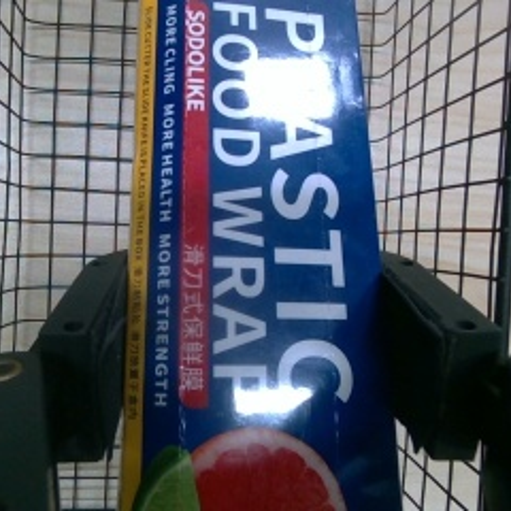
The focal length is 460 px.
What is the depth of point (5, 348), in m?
0.184
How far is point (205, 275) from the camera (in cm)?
8.2
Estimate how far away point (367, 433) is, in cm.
7.9
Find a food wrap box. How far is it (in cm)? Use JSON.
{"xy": [258, 431], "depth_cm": 7.6}
